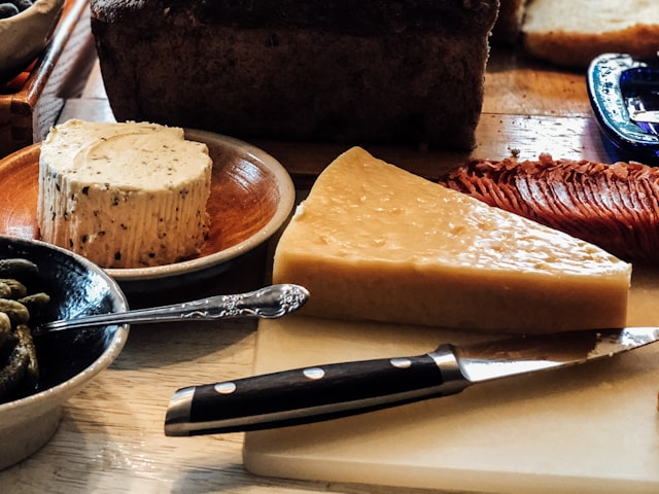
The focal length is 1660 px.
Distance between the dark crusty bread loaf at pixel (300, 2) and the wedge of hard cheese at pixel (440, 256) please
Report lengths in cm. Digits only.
16.3

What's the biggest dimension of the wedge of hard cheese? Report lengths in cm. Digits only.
14.6

